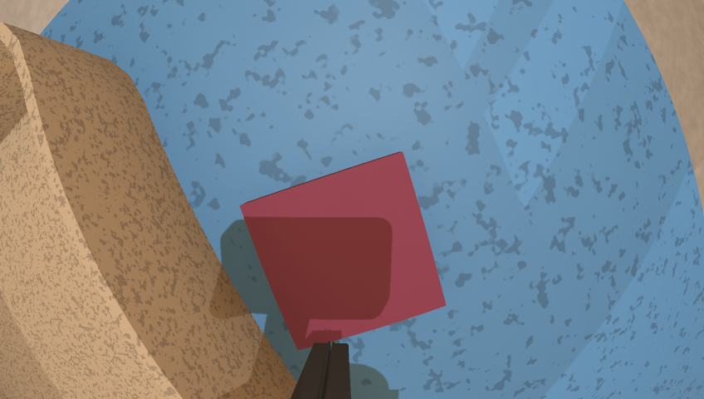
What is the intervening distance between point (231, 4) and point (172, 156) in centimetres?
6.8

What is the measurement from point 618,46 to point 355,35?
134mm

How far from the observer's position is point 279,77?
12.8 centimetres

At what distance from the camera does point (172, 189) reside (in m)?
0.125

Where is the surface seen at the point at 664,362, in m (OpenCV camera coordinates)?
(0.218, 0.113, 0.154)

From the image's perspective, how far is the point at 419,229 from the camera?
12.7 centimetres

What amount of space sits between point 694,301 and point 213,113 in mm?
309

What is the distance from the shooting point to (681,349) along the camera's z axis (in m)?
0.153

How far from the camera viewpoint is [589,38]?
0.127m

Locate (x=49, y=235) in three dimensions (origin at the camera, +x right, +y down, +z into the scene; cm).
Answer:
(-15.6, 1.9, 13.1)

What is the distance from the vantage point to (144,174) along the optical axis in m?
0.108

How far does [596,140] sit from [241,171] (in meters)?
0.159

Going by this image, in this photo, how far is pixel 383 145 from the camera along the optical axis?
133mm

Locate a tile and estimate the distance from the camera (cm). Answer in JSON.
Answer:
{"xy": [346, 251], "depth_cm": 12.7}

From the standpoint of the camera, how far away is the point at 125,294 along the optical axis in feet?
0.245
